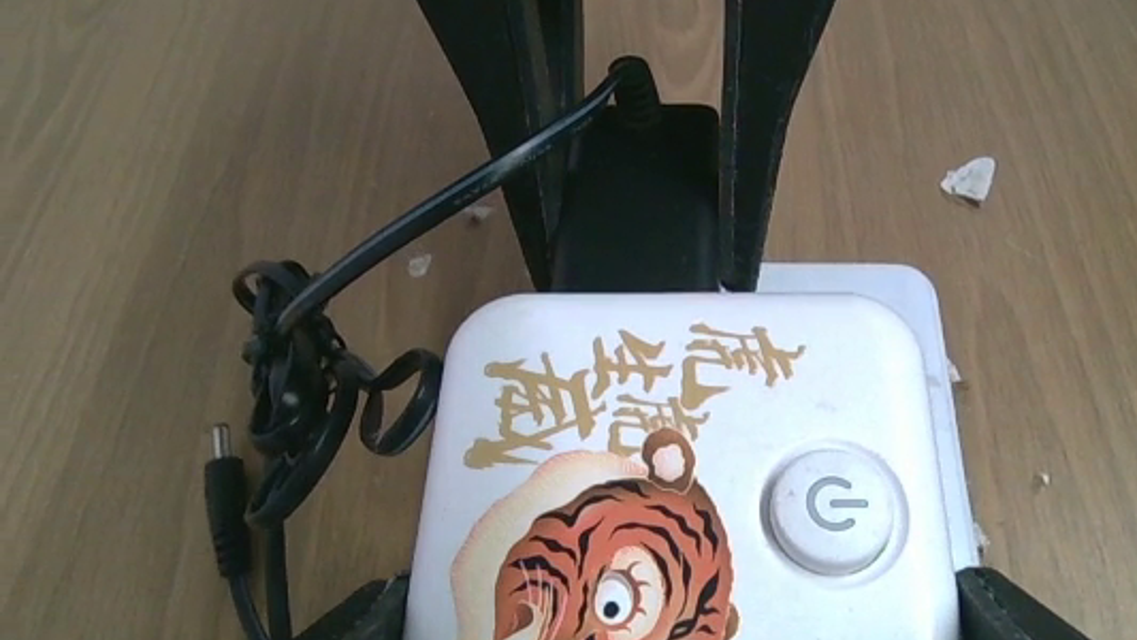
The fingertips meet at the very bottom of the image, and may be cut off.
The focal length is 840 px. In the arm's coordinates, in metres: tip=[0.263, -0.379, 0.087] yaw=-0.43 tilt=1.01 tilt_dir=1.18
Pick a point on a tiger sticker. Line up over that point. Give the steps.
Tiger sticker: pixel (594, 577)
Where the gripper would land: (686, 631)
Error right in the picture: about -0.007 m
Error up in the picture: about 0.001 m
Picture right, in the arm's axes = (cos(yaw), sin(yaw)) = (cos(-0.43), sin(-0.43)) = (0.909, -0.417)
Picture up, in the arm's axes = (-sin(yaw), cos(yaw)) = (0.417, 0.909)
Move = error right * picture right + error up * picture up = -0.007 * (0.909, -0.417) + 0.001 * (0.417, 0.909) = (-0.006, 0.004) m
New position = tip + move = (0.263, -0.379) + (-0.006, 0.004) = (0.257, -0.375) m
Distance to move = sqrt((-0.006)^2 + 0.004^2) = 0.007 m
Lined up before the move (within 0.02 m)? 0.007 < 0.02, so yes
